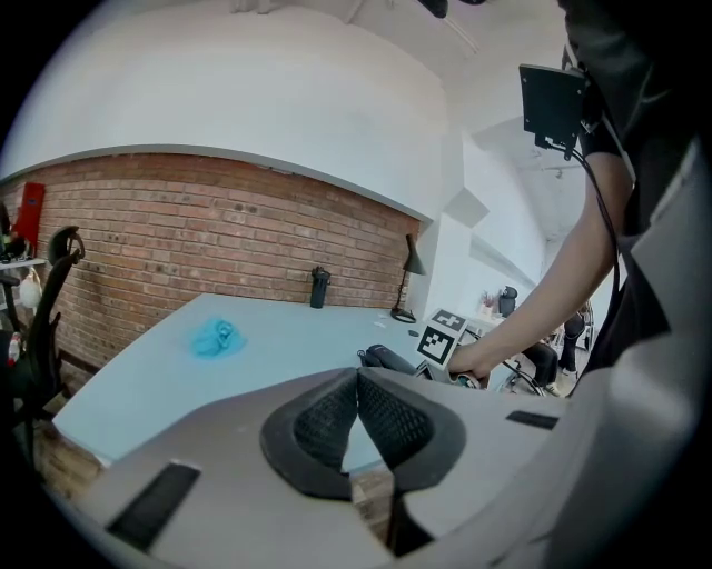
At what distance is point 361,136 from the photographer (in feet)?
2.454

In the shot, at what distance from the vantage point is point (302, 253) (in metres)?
0.864

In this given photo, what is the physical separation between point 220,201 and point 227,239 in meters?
0.194

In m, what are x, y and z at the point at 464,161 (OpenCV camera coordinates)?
(0.722, -0.794, 0.851)

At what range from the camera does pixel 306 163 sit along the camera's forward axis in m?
0.668

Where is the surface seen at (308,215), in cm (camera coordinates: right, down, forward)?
(-24.8, -35.7, 84.6)

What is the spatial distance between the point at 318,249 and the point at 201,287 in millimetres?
642

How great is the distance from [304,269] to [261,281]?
9.04 inches

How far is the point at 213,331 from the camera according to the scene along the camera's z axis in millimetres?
326

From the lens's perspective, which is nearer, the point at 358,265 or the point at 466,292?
the point at 358,265

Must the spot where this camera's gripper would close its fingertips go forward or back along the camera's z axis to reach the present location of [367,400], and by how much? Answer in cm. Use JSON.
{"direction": "back", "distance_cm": 2.4}

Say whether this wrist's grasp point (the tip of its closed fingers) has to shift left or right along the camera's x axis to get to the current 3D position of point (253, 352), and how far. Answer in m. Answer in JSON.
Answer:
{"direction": "left", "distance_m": 0.262}

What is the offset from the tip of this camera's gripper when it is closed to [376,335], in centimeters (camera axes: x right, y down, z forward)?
(7.8, 16.2, 54.1)

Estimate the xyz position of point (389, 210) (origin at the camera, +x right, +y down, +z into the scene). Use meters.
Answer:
(0.231, -0.473, 1.053)

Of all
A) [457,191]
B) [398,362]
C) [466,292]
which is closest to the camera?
[398,362]

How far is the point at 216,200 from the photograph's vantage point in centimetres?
63.4

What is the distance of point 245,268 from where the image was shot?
0.750 meters

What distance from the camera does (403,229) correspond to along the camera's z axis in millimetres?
1123

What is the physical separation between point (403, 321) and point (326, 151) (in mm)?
970

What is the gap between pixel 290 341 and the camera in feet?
1.533

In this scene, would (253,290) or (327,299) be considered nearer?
(253,290)

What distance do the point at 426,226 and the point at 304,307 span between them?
38.71 inches

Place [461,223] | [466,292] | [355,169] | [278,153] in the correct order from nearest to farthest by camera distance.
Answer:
[278,153]
[355,169]
[461,223]
[466,292]

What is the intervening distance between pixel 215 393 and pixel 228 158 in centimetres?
94.4

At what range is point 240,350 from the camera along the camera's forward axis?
356 millimetres

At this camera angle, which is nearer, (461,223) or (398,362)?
(398,362)

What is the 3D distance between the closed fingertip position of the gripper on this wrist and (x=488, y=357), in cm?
24.9
